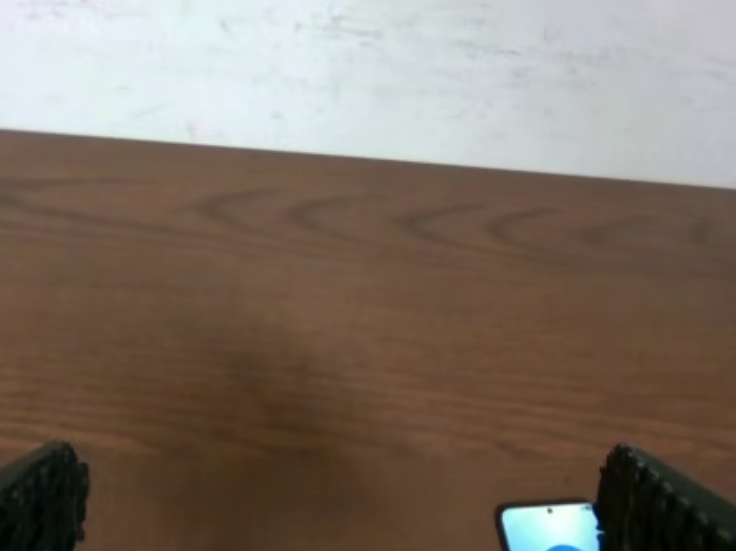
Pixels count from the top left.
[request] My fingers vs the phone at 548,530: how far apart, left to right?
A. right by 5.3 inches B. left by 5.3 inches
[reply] A. right by 5.3 inches
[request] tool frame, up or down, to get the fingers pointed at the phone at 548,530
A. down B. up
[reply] A. down
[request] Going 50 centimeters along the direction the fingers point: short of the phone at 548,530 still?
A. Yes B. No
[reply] B. No
